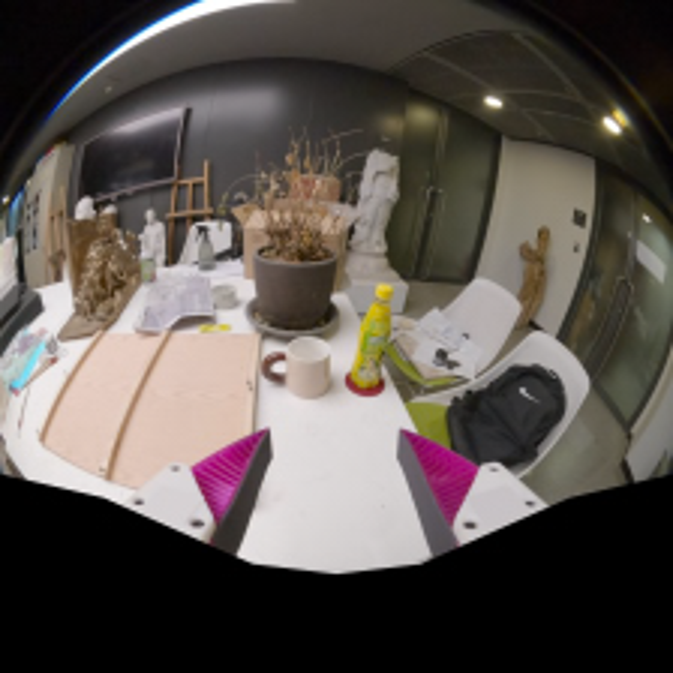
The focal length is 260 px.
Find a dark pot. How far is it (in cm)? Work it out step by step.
Pixel: (289, 295)
Opposite edges: (257, 288), (329, 294)
Span in the image = √((329 − 257)² + (294 − 288)²) = 72 px
True span ≈ 18.6 cm
Distance from the camera = focal length × true span / span in the image = 260 × 18.6 / 72 = 67.2 cm
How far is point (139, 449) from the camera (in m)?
0.336
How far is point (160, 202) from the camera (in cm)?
196.4
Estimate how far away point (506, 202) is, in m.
2.844
